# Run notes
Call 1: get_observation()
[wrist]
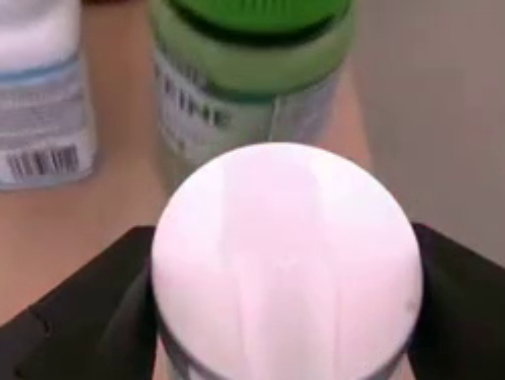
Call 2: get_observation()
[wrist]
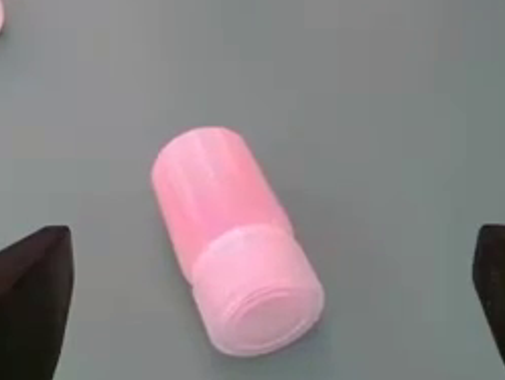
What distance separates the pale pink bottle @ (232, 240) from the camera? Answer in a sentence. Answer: The distance between the lens and the pale pink bottle @ (232, 240) is 0.173m.
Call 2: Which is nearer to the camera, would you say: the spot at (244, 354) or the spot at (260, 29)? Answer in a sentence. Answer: For the spot at (244, 354) versus the spot at (260, 29), closer to the camera is the spot at (244, 354).
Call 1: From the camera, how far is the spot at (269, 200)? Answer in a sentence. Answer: Relative to the camera, the spot at (269, 200) sits at a depth of 0.099m.
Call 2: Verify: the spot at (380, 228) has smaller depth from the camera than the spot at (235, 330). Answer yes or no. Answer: no
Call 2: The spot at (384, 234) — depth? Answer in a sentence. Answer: Along the camera's viewing axis, the spot at (384, 234) is 0.206m out.
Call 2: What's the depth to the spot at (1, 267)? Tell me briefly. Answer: The spot at (1, 267) sits 0.086m from the camera.
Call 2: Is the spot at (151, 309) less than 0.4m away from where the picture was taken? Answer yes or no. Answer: yes
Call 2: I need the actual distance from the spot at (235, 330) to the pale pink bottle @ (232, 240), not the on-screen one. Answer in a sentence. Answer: The straight-line distance between the spot at (235, 330) and the pale pink bottle @ (232, 240) is 0.022m.
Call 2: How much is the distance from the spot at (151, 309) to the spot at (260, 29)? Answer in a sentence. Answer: Taking depth into account, the spot at (151, 309) and the spot at (260, 29) are 0.141m apart.
